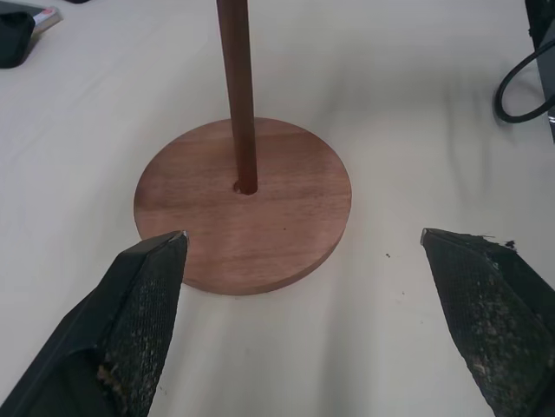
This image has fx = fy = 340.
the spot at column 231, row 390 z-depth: 165mm
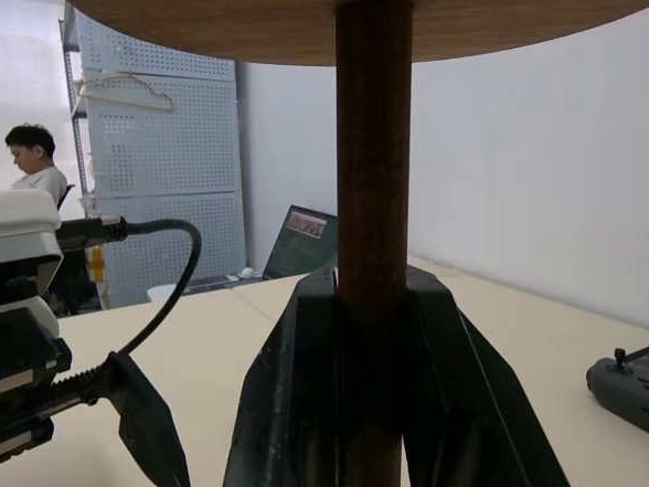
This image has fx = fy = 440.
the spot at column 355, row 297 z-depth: 75mm
